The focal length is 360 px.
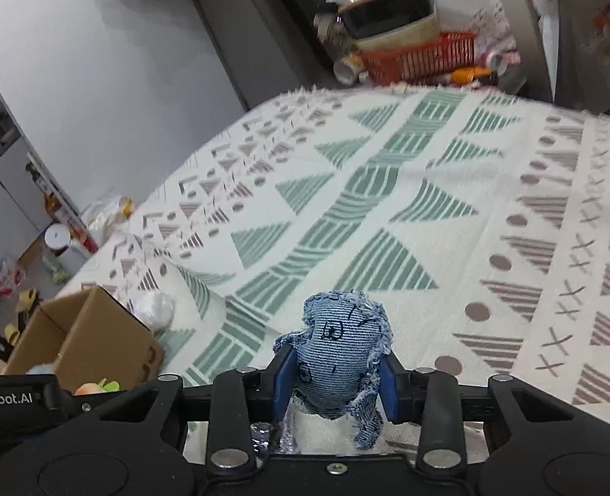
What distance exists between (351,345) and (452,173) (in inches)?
9.95

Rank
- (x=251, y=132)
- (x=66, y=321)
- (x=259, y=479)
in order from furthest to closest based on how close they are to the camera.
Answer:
1. (x=251, y=132)
2. (x=66, y=321)
3. (x=259, y=479)

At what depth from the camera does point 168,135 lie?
4.798 ft

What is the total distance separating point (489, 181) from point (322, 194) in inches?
6.99

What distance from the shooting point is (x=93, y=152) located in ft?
4.07

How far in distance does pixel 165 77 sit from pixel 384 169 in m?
1.38

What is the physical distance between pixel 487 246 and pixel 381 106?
1.031 feet

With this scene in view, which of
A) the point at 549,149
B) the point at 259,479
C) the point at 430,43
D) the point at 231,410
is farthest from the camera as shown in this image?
the point at 430,43

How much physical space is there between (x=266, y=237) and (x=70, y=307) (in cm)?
22.4

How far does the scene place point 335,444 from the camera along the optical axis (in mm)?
198

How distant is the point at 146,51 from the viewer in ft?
4.13

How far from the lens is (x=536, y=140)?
1.030 ft

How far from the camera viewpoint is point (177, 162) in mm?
1525

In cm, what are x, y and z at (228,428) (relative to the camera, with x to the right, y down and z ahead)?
(-1.6, 3.6, 6.5)

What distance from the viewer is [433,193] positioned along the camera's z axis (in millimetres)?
318

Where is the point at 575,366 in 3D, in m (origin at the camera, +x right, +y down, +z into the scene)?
(0.166, 0.072, 0.168)

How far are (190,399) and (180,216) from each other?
45.9 centimetres

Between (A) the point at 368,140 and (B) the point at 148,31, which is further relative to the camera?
(B) the point at 148,31

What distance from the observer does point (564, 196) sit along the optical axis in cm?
24.7

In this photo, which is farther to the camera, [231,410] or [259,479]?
[231,410]

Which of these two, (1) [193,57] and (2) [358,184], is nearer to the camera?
(2) [358,184]

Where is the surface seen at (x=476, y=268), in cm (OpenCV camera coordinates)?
(12.6, 1.4, 24.6)

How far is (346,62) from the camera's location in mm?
716
